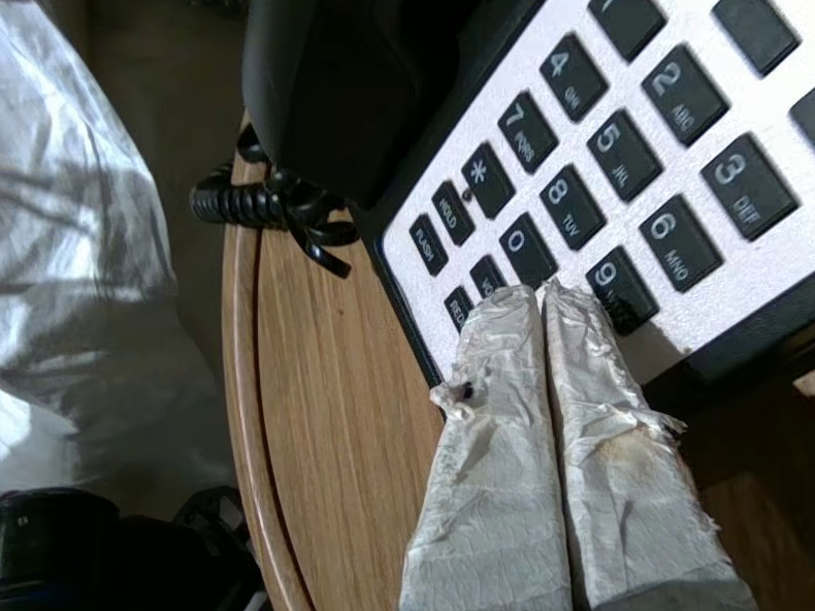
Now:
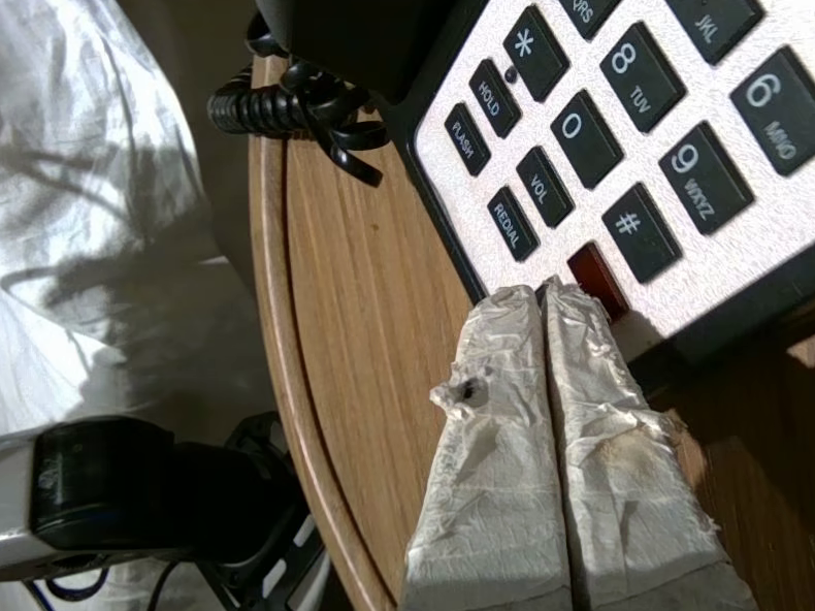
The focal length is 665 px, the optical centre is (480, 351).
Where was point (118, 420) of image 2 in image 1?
[65, 492]
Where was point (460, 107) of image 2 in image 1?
[423, 218]
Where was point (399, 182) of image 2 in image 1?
[366, 274]
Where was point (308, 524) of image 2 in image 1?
[255, 603]
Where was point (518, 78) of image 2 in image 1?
[473, 199]
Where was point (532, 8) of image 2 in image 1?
[485, 145]
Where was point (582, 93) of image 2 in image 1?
[524, 215]
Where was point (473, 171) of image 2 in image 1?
[432, 271]
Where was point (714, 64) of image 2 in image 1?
[626, 201]
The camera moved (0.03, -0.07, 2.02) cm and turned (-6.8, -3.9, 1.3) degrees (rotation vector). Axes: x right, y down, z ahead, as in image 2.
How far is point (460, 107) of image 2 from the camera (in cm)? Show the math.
Same point in image 1: (423, 218)
Lens distortion: small
Without the rotation = (423, 218) rotated by (6.8, 3.9, -1.3) degrees = (463, 135)
Disparity in y = 135 - 107 = 28 px
Pixels from centre = 135 - 351 = -216 px
Depth = (focal length · move down - pixels from centre · move ahead) / disparity = (665 · (-0.07) - (-216) · 2.02) / 28 = (-46.55 - (-436.32)) / 28 = 389.77 / 28 = 13.9 cm
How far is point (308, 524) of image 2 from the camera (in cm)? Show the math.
Same point in image 1: (255, 603)
Lens distortion: small
Without the rotation = (255, 603) rotated by (6.8, 3.9, -1.3) degrees = (316, 516)
Disparity in x = 316 - 308 = 8 px, too small to triangulate
Depth ≈ 50.4 cm
